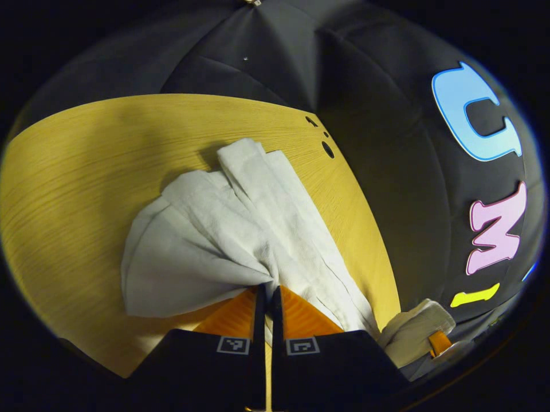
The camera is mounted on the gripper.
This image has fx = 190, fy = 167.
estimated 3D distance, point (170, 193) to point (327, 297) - 21 centimeters.
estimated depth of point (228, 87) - 43 centimeters.
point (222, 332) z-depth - 7 centimeters.
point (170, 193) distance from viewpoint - 12 centimeters.
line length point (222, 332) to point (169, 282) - 5 centimeters.
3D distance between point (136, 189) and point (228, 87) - 52 centimeters.
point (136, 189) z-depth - 10 centimeters.
